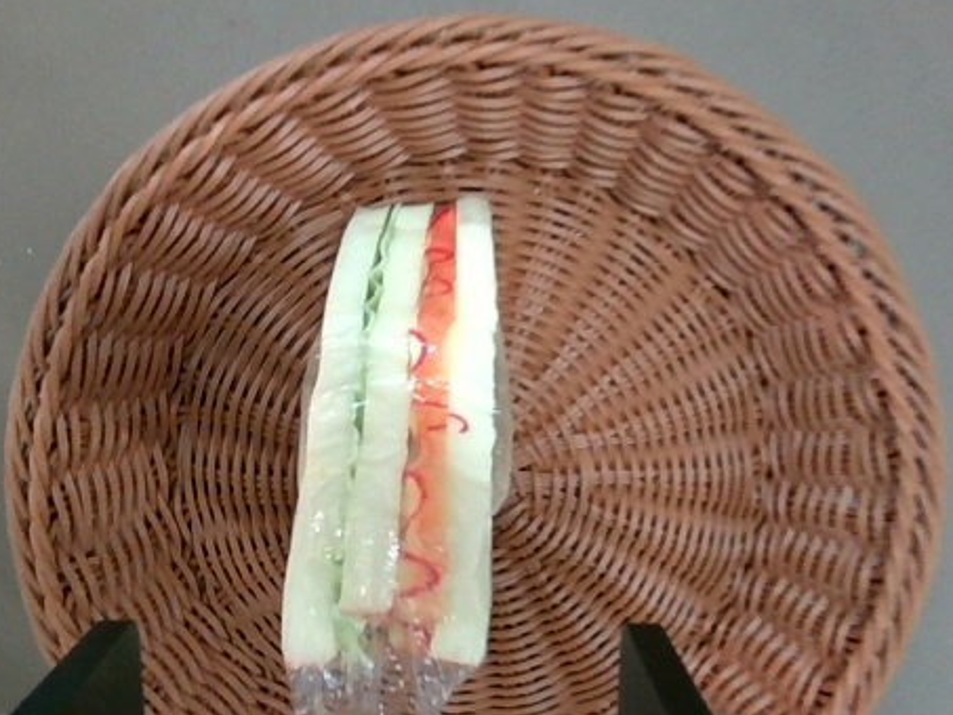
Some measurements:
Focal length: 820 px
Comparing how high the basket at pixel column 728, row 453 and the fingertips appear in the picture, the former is higher.
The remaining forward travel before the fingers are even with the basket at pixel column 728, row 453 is 13.4 cm.
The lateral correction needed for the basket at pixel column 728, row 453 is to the right.
